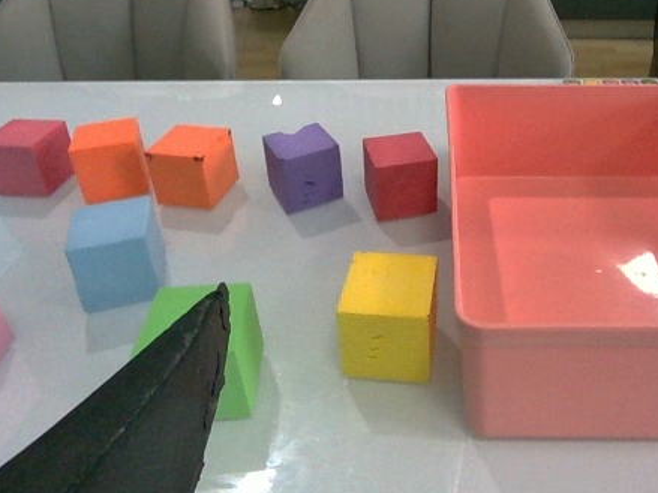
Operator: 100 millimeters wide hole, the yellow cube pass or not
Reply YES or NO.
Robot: YES
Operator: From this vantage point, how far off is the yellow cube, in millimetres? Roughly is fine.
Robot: Looks like 384 millimeters.
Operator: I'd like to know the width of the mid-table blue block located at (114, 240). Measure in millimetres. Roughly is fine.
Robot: 71 millimeters
